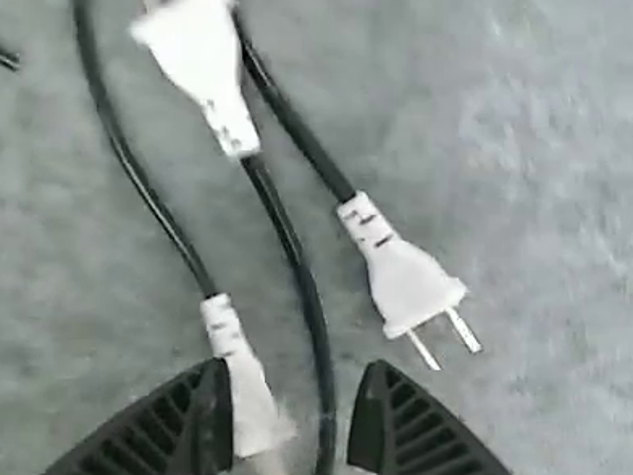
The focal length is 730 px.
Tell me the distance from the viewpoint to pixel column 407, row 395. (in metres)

~0.124 metres

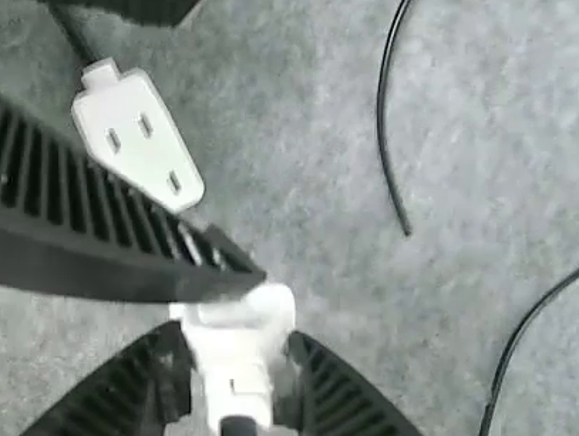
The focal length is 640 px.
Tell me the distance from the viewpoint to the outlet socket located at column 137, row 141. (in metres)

~0.234 metres

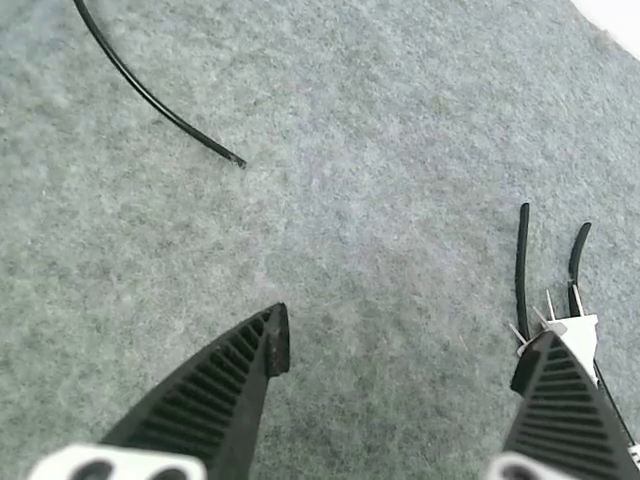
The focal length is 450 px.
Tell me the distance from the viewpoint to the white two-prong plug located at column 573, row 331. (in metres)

~0.206 metres

